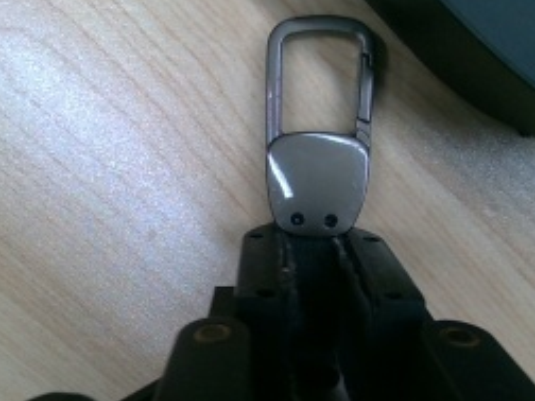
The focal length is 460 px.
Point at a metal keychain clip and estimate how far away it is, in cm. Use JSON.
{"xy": [317, 160], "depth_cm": 8.1}
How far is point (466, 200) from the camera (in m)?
0.102
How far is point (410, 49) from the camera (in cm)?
9.2
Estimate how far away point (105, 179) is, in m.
0.102
